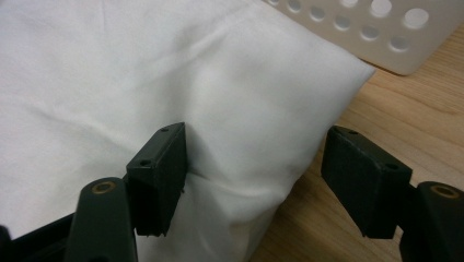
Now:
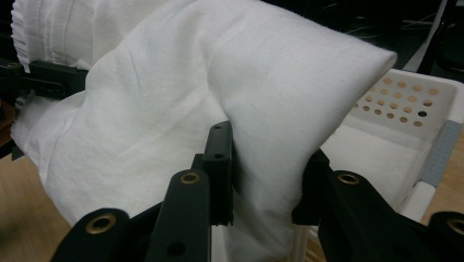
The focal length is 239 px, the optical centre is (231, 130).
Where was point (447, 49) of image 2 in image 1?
out of view
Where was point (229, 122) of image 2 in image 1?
moved
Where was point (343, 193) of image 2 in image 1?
on the gripper
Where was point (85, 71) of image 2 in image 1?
moved
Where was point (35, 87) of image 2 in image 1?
out of view
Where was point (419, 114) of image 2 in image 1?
out of view
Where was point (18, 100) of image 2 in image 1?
out of view
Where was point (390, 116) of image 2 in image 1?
out of view
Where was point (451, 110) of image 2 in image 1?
out of view
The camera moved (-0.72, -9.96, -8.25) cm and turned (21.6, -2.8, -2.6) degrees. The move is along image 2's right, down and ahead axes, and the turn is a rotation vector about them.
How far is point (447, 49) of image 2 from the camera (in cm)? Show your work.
Match in image 1: out of view, so can't triangulate
Estimated depth ≈ 72.4 cm
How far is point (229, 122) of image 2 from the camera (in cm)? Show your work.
Match in image 1: it moved, so can't triangulate
Estimated depth ≈ 9.9 cm
